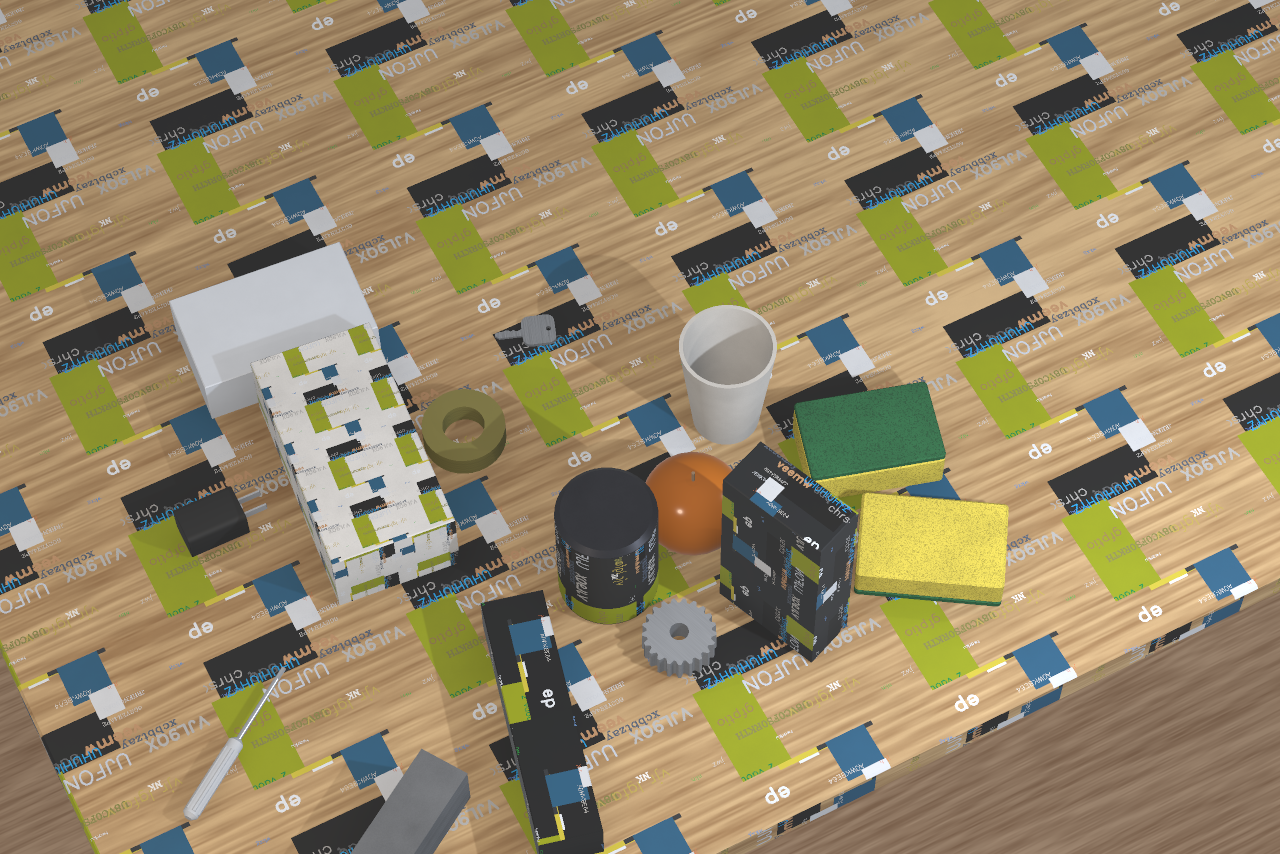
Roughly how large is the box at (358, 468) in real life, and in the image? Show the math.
Real span ≈ 19.6 cm
Edges: (308, 343), (404, 581)
Span in the image = sqrt((404 - 308)^2 + (581 - 343)^2) = 257 px
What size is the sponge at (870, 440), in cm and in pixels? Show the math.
Real span ≈ 10.7 cm
Edges: (798, 453), (939, 429)
Span in the image = sqrt((939 - 798)^2 + (453 - 429)^2) = 143 px
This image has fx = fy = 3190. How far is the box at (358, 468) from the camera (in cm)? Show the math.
Depth = focal length * real span / span in the image = 3190 * 19.6 / 257 = 243.3 cm
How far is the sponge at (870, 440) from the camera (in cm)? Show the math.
Depth = focal length * real span / span in the image = 3190 * 10.7 / 143 = 238.7 cm
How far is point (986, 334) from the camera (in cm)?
246.4
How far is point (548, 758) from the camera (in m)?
2.243
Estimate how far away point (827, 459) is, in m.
2.364
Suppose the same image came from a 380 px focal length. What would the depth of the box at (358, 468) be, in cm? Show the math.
Depth = focal length * real span / span in the image = 380 * 19.6 / 257 = 29.0 cm
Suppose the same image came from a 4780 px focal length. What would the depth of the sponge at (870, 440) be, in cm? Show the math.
Depth = focal length * real span / span in the image = 4780 * 10.7 / 143 = 357.7 cm
